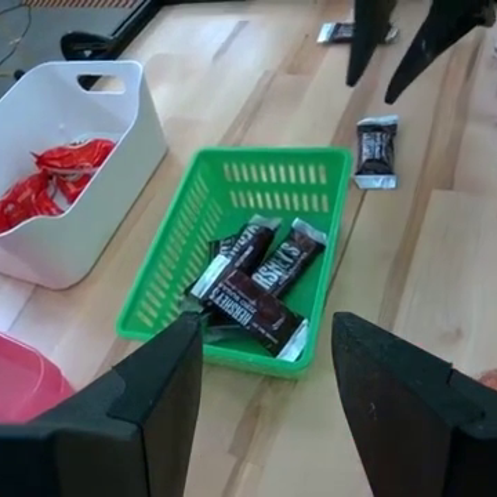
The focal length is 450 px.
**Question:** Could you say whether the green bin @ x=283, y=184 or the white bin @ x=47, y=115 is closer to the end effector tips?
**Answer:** the green bin

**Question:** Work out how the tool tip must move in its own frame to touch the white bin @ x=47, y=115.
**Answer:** left: 7.6 inches, up: 1.3 inches, forward: 14.5 inches

